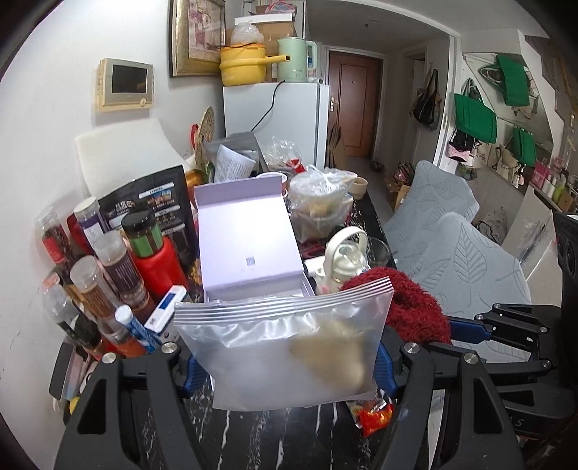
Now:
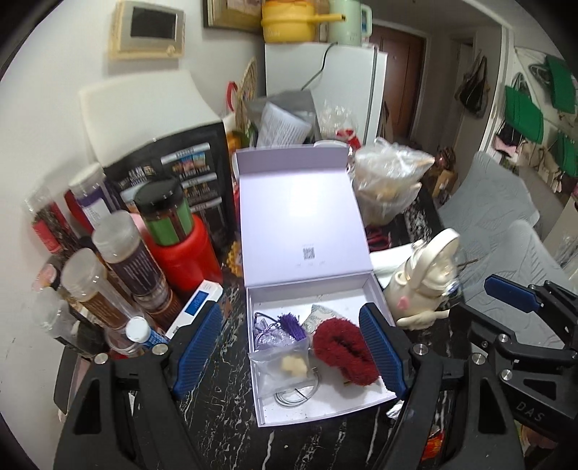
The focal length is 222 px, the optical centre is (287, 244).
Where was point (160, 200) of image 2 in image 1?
[140, 223]
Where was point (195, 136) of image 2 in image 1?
[163, 177]
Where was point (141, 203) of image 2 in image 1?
[126, 225]
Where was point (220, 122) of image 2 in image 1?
[180, 165]
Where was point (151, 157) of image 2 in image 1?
[131, 193]
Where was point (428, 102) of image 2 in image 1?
[387, 122]
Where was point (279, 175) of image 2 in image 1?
[228, 203]
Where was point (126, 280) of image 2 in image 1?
[115, 279]
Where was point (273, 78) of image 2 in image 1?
[230, 117]
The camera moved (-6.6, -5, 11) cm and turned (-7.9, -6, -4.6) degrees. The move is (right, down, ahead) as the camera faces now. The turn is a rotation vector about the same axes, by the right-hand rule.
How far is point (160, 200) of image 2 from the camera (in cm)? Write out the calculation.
In image 1: (140, 223)
Lens distortion: too large to triangulate
Estimated depth ~ 23.7 cm
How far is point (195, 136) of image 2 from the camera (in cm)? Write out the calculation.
In image 1: (163, 177)
Lens distortion: too large to triangulate
Estimated depth ~ 31.0 cm
